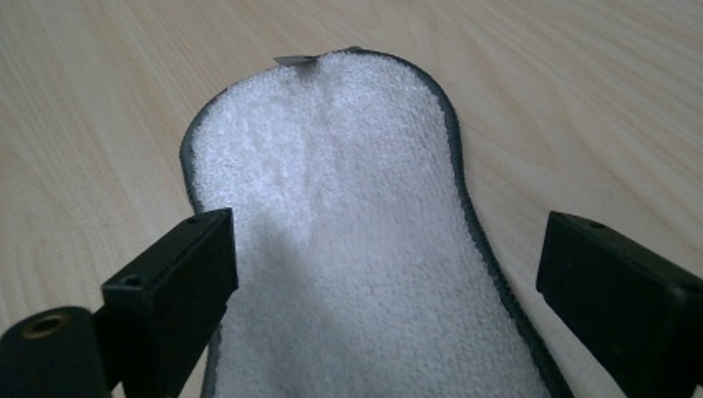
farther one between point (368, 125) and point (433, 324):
point (368, 125)
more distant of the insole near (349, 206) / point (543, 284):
the insole near (349, 206)
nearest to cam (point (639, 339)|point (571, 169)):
point (639, 339)
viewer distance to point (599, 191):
0.124 m
